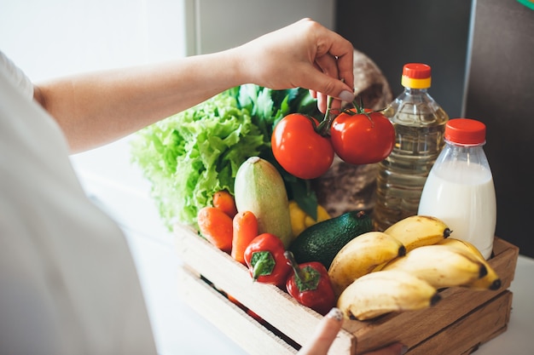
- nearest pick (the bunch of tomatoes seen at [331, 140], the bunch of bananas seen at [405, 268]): The bunch of bananas
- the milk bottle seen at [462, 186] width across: 7 centimeters
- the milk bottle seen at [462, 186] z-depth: 100 centimeters
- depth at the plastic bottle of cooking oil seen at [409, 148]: 114 centimeters
